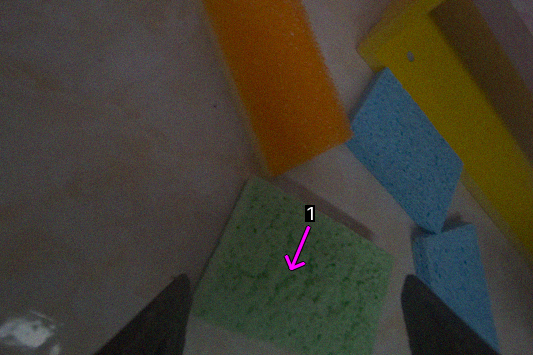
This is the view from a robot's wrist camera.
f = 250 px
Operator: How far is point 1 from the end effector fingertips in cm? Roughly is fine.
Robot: 5
